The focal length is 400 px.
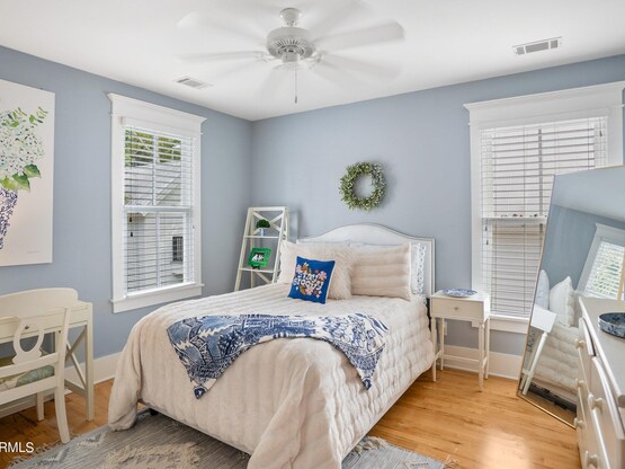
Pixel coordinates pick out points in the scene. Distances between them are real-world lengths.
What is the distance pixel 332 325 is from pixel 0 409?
2423mm

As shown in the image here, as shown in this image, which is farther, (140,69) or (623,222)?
(140,69)

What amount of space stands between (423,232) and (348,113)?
1.51 metres

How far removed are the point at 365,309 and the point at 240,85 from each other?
2307 millimetres

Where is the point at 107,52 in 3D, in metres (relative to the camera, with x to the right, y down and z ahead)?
(-1.52, -1.35, 2.92)

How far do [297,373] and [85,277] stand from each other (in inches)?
91.9

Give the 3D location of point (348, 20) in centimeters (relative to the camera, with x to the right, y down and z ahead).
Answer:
(22, -133, 248)

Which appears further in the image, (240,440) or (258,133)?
(258,133)

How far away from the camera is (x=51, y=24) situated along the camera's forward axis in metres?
2.51

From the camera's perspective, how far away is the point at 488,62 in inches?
125

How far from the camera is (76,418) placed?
2.75 metres

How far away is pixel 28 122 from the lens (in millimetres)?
2936

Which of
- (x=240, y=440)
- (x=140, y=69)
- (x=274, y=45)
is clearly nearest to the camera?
(x=240, y=440)

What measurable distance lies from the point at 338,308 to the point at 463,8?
2092 millimetres

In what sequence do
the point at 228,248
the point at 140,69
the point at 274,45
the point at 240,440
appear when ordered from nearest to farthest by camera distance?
the point at 240,440
the point at 274,45
the point at 140,69
the point at 228,248

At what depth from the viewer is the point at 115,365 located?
352cm

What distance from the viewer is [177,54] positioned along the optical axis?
117 inches

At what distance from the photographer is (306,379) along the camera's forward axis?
1.90 m

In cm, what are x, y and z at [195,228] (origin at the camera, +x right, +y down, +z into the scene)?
(-126, -7, 425)

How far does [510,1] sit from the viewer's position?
2.29m

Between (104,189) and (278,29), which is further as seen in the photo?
(104,189)

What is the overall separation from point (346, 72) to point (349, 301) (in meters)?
1.91

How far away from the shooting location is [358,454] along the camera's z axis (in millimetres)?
2287
